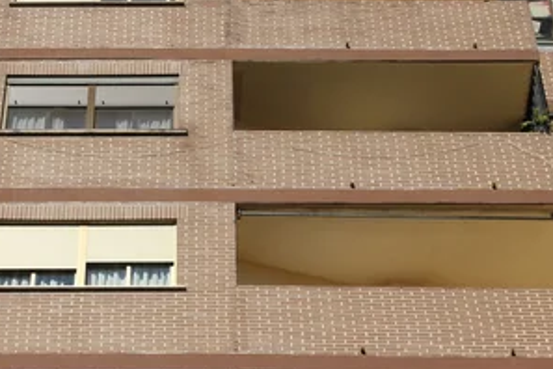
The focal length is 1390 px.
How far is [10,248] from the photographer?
17.5 metres

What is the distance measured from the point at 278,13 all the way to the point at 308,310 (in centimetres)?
521

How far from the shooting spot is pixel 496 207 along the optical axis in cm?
1839

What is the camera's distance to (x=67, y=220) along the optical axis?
1768 centimetres

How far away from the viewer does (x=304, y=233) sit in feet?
60.5

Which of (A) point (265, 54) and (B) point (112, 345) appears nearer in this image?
(B) point (112, 345)

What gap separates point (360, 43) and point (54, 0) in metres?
4.58

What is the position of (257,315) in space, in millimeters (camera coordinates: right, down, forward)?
(-227, 1590, 16842)

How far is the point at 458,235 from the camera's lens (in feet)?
61.3

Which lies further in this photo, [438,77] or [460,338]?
[438,77]

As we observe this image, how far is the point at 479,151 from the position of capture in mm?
18850

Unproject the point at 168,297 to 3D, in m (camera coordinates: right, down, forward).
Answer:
(-1.32, 1.38, 16.92)

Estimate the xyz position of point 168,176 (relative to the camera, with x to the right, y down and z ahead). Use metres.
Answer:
(-1.42, -0.11, 18.23)

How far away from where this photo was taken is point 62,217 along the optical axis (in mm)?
17689

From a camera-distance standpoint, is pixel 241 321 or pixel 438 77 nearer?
pixel 241 321

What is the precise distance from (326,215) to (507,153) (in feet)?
8.76

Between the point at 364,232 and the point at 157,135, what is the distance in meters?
3.05

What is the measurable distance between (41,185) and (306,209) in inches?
137

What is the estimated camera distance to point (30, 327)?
16.6 m

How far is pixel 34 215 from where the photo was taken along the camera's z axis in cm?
1766

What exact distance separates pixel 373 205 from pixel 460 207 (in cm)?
115
